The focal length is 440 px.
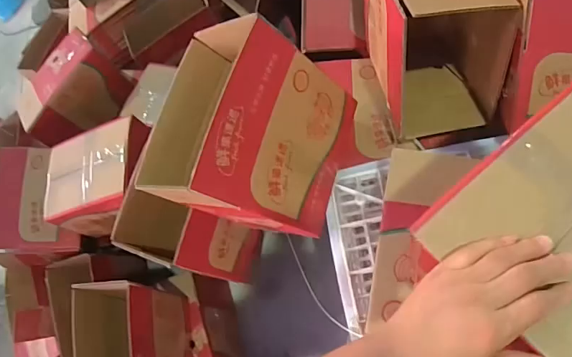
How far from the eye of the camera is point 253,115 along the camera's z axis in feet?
2.05

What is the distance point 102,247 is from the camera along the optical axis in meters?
1.19

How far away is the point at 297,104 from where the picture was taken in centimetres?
68.2

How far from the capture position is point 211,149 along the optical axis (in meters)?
0.58

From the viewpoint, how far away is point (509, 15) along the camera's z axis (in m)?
0.59

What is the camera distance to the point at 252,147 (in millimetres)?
627

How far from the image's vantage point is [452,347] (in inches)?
9.77

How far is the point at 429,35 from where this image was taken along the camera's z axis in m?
0.93

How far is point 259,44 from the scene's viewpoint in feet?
2.00

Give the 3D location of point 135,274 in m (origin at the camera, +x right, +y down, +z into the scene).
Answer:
(-0.404, 0.221, 1.081)
